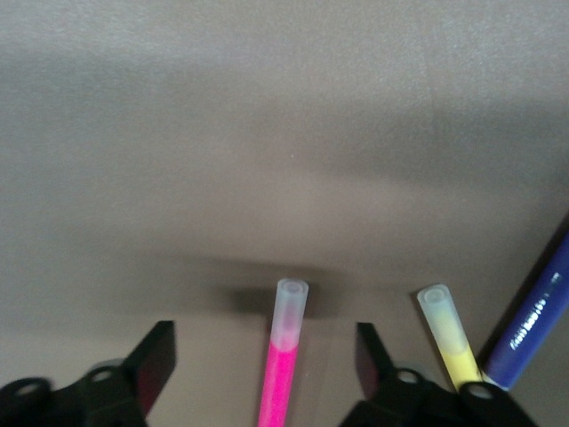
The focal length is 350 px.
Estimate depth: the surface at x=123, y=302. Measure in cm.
19.1
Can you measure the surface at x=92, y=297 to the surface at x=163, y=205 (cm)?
7.3
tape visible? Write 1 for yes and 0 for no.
0
